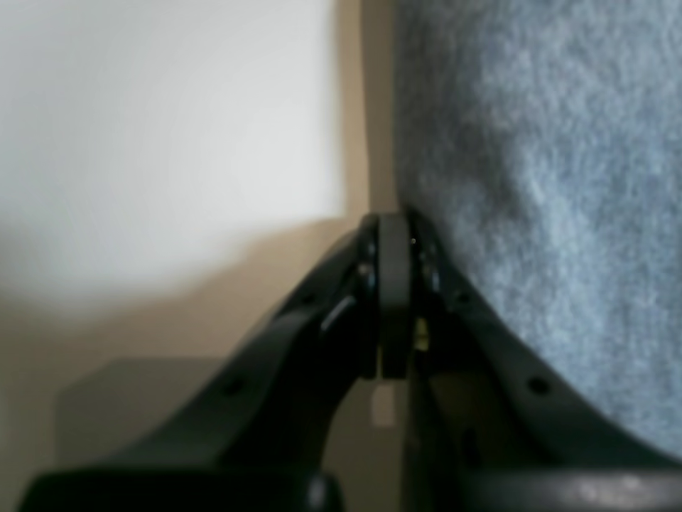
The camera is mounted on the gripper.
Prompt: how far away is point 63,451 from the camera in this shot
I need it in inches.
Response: The camera is 4.6 in from point 63,451.

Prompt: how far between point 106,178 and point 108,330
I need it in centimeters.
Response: The distance is about 4.3 cm.

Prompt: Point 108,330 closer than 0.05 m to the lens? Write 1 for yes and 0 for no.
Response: 0

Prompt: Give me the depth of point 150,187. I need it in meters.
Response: About 0.119 m from the camera.

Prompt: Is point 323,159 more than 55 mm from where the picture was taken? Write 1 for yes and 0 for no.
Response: 1

